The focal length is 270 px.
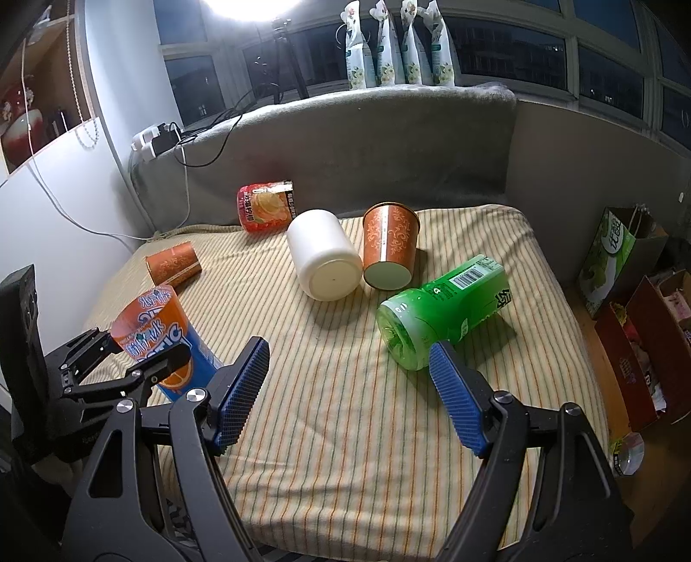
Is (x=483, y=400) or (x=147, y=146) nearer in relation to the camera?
(x=483, y=400)

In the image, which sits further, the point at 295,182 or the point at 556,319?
the point at 295,182

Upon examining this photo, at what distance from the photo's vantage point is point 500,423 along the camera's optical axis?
0.201ft

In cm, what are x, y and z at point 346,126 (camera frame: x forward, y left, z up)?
(38.5, 0.1, 23.7)

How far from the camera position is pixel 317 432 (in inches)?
7.66

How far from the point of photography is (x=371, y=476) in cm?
15.8

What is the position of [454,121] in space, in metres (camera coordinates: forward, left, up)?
(0.347, -0.169, 0.241)

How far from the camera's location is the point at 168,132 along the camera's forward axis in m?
0.433

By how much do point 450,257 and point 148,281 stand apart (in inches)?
20.93

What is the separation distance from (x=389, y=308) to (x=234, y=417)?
0.150 metres

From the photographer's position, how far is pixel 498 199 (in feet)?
1.373

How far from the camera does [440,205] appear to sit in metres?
0.445

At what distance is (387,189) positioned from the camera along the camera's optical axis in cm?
45.1

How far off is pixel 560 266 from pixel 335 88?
1.076 m

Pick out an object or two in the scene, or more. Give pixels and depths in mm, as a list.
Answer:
- grey backrest [389, 143]: 395 mm
- white cup [324, 260]: 262 mm
- green cup [445, 311]: 195 mm
- red cup [266, 207]: 410 mm

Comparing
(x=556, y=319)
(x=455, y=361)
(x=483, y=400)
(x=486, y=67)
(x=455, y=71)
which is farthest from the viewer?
(x=486, y=67)

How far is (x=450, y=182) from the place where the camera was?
16.70 inches

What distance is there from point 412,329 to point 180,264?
14.17 inches
